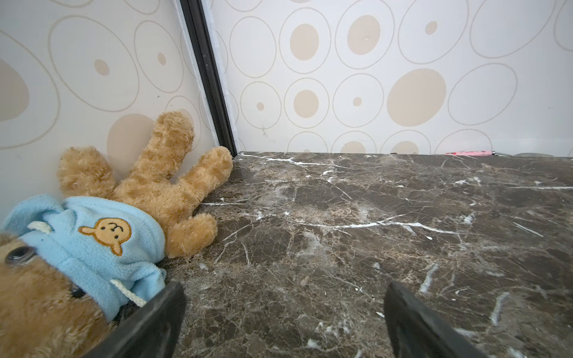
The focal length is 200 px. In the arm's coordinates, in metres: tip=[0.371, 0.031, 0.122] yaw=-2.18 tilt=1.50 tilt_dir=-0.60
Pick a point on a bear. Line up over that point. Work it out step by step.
Bear: at (92, 236)
Spot straight below the gripper: below the picture
Gap right in the picture ≈ -0.175 m
Gap up in the picture ≈ 0.073 m
Picture right, in the arm's axes = (cos(yaw), sin(yaw)) = (cos(-2.18), sin(-2.18)) = (-0.572, -0.820)
Picture up, in the arm's axes = (-sin(yaw), cos(yaw)) = (0.820, -0.572)
Move = gap right * picture right + gap up * picture up = -0.175 * (-0.572, -0.820) + 0.073 * (0.820, -0.572) = (0.160, 0.102) m
New position = tip + move = (0.371, 0.031) + (0.160, 0.102) = (0.531, 0.133) m
Distance to move = sqrt(0.160^2 + 0.102^2) = 0.190 m
Lined up before the move (within 0.02 m)? 0.190 >= 0.02, so no
